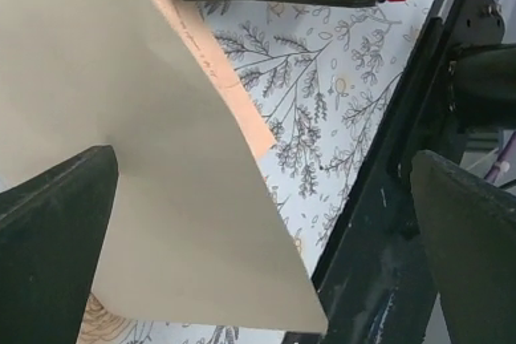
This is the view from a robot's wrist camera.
the envelope near x=31, y=77 lateral position vs fingertips:
7.0 cm left
fingertips to the envelope near x=31, y=77 along approach axis:
2.2 cm
